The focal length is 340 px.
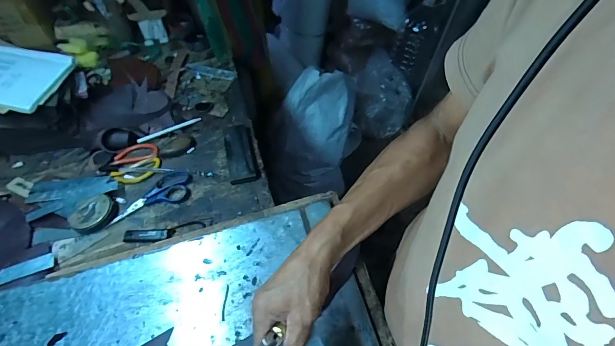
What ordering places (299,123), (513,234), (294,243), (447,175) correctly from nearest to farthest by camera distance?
(513,234) < (447,175) < (294,243) < (299,123)

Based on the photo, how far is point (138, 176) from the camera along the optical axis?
68.4 cm

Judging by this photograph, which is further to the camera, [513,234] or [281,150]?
[281,150]

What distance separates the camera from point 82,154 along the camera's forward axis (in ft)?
2.43

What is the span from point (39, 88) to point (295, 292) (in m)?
0.69

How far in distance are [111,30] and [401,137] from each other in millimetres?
935

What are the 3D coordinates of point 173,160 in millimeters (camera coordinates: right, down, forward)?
(-276, -25, 702)

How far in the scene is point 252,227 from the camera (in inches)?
22.26

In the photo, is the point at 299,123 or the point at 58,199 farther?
the point at 299,123

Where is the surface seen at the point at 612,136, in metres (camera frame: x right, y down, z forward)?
(0.144, -0.017, 0.161)

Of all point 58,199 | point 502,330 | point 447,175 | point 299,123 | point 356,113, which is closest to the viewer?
point 502,330

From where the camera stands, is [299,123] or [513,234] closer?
[513,234]

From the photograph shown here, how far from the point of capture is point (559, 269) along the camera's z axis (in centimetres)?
19.6

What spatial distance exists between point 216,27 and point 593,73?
884 mm

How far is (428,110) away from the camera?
1.73 metres

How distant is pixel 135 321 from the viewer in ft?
1.64

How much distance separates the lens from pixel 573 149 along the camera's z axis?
18.0cm

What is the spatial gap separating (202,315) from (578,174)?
1.582 feet

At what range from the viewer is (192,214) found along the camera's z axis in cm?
62.6

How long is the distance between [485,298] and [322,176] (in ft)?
3.72

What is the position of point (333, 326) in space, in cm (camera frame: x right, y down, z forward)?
(3.6, 20.9, 46.4)

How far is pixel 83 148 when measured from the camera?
750 millimetres

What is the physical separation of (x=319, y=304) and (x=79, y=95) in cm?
73.2
